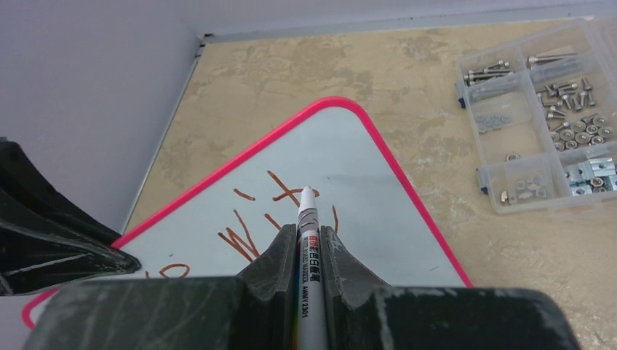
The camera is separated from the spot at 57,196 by 23.4 cm.
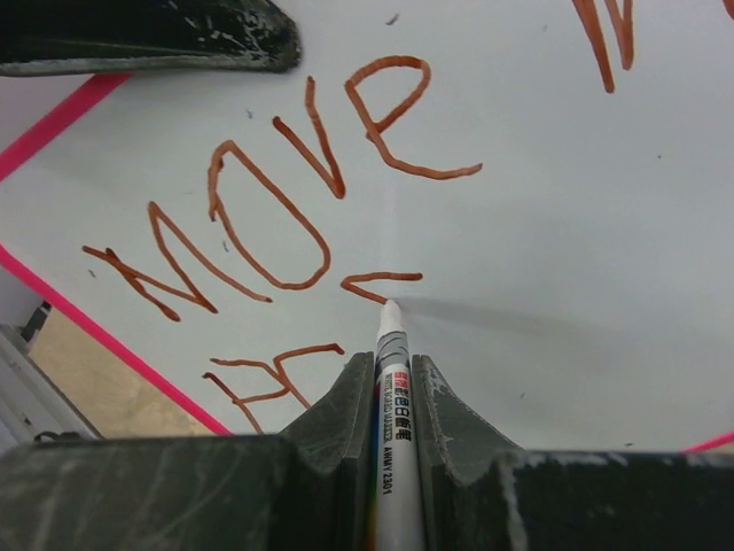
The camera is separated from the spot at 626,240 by 17.6 cm.
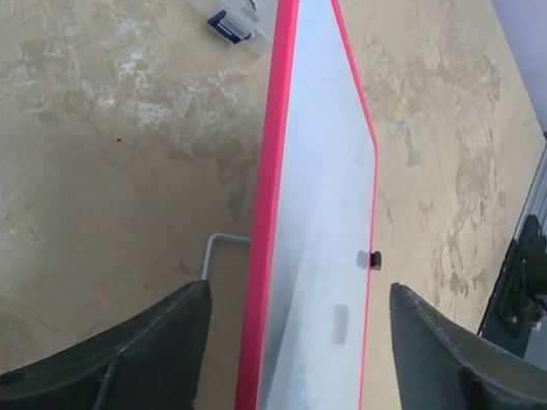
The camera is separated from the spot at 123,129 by 29.8 cm.
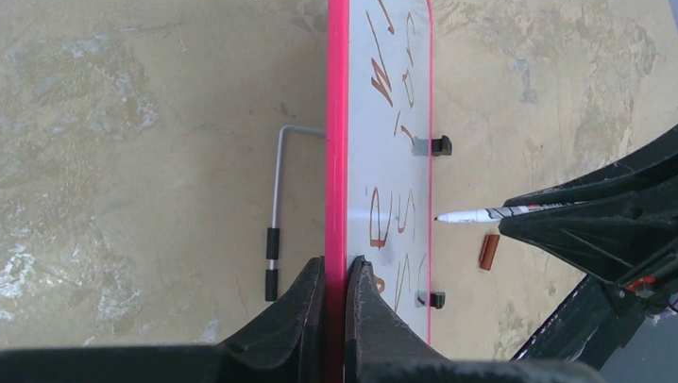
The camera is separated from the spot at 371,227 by 16.3 cm.
